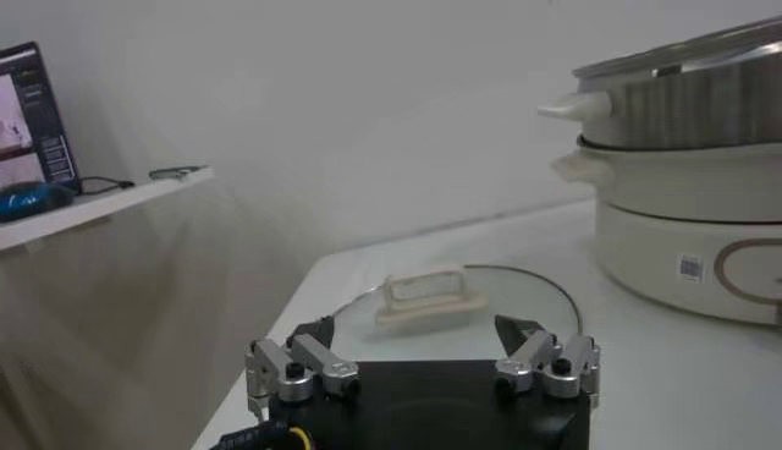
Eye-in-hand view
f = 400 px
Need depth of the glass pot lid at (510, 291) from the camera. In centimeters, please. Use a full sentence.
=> Relative to the camera, the glass pot lid at (510, 291) sits at a depth of 46.3 cm.
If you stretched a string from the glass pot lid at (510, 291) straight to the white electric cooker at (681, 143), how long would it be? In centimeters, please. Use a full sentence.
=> The distance from the glass pot lid at (510, 291) to the white electric cooker at (681, 143) is 22.8 cm.
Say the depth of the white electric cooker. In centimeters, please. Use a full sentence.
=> Seen from the camera, the white electric cooker lies at a depth of 30.0 cm.
